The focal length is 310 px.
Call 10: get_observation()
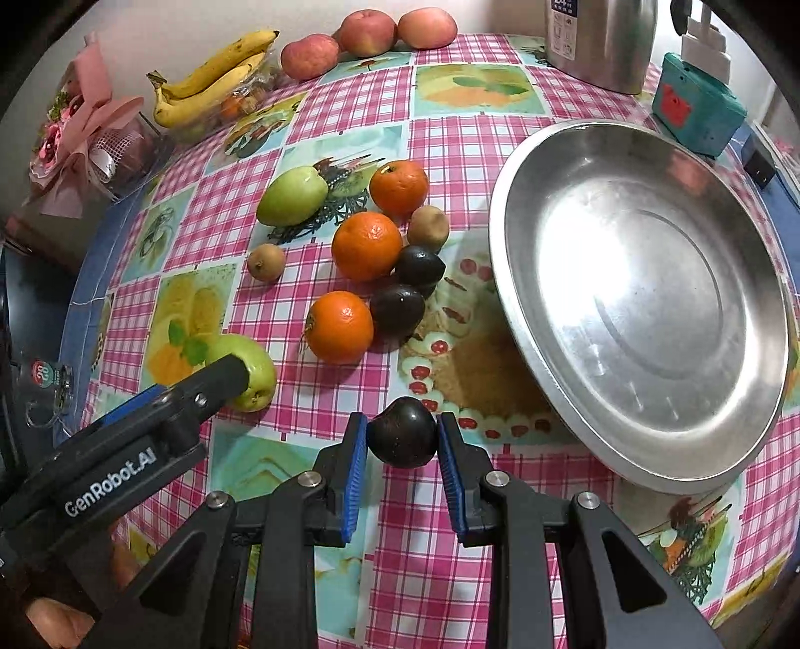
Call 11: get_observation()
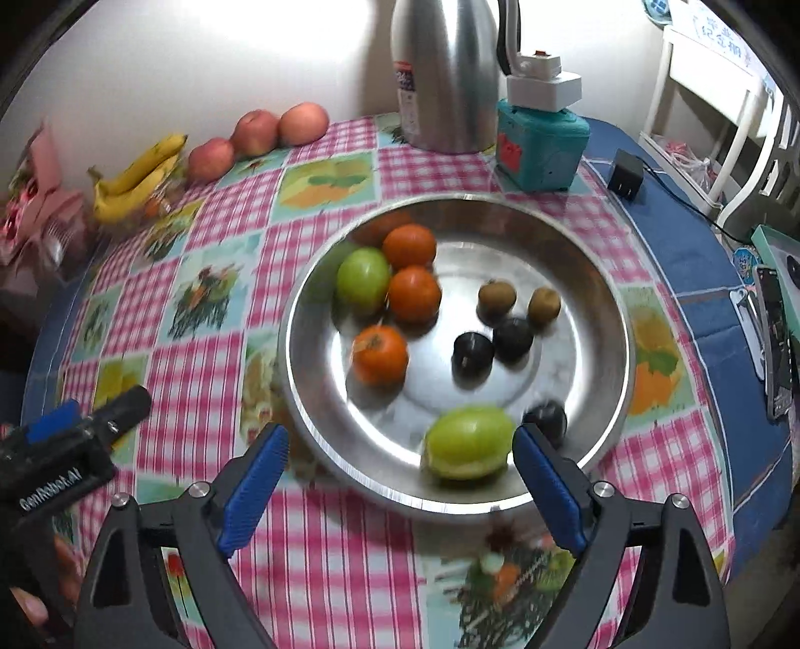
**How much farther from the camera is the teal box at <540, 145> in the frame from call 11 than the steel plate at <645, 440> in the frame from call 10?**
101 mm

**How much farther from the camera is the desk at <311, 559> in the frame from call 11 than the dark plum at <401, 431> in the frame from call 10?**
41 mm

